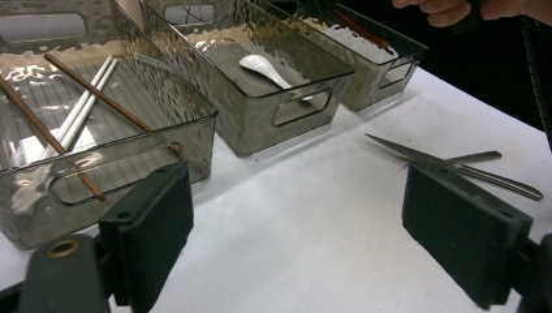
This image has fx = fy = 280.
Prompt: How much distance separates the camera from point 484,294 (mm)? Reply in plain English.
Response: The distance between the lens and point 484,294 is 70 mm.

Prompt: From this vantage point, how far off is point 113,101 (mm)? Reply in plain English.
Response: The distance from the camera to point 113,101 is 307 mm.

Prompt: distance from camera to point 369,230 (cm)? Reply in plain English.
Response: Measured from the camera, point 369,230 is 26.6 cm away.

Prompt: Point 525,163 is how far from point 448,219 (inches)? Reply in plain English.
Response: As the crow flies, point 448,219 to point 525,163 is 17.6 in.

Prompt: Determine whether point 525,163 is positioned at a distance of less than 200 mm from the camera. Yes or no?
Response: No.

